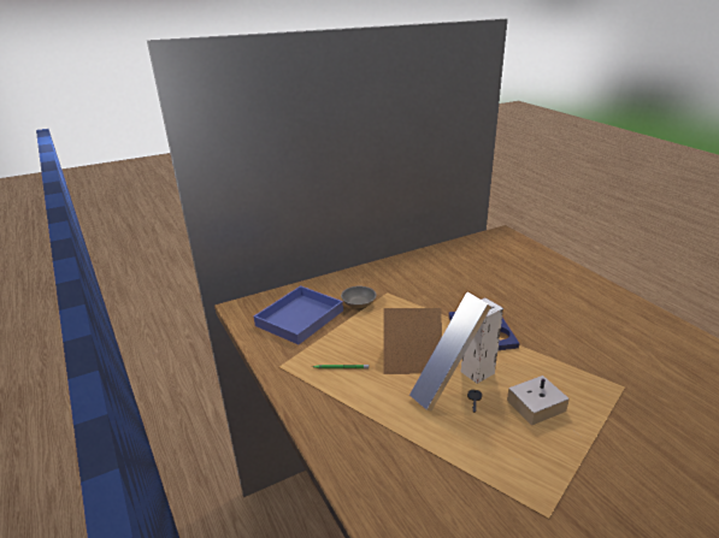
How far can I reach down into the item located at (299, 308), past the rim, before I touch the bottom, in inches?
0.9 inches
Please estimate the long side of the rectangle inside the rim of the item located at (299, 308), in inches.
5.9 inches
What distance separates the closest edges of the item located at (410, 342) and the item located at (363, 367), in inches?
1.1 inches
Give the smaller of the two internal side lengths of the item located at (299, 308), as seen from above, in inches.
4.8 inches
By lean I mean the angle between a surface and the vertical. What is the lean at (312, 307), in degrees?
89°
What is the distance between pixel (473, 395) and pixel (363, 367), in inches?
8.7 inches
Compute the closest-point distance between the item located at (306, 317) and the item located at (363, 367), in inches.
3.5 inches
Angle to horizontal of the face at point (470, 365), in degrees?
90°
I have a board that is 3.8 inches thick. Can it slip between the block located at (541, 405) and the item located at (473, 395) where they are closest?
no
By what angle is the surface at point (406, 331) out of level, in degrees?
47°
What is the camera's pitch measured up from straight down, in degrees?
61°
